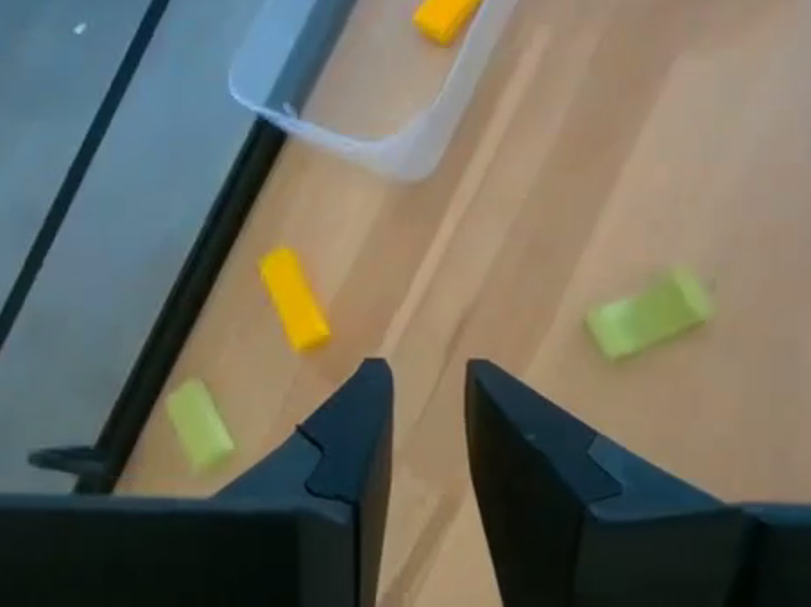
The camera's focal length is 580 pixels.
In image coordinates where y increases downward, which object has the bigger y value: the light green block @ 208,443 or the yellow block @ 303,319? The light green block
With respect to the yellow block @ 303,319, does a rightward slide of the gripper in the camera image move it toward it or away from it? Away from it
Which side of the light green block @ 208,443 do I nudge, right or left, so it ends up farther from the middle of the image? Right
